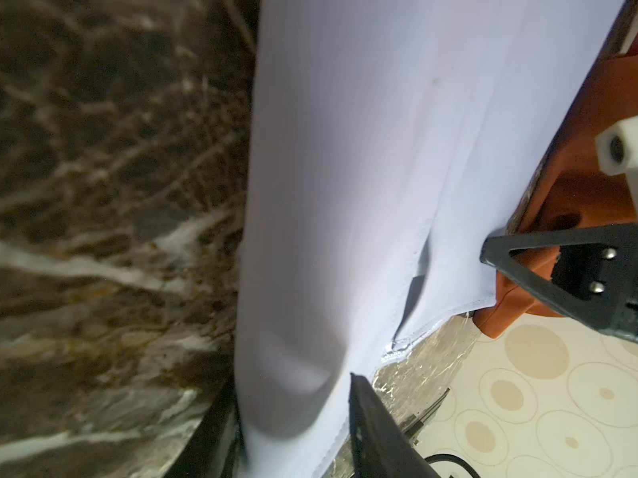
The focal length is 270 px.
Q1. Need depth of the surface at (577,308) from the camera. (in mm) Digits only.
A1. 189

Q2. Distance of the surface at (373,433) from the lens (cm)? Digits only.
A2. 7.0

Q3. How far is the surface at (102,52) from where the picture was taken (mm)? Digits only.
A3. 37

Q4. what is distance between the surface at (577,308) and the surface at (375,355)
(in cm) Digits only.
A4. 13.8

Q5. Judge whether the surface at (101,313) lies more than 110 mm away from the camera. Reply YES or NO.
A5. NO

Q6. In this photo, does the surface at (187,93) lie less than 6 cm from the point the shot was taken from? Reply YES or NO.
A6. YES

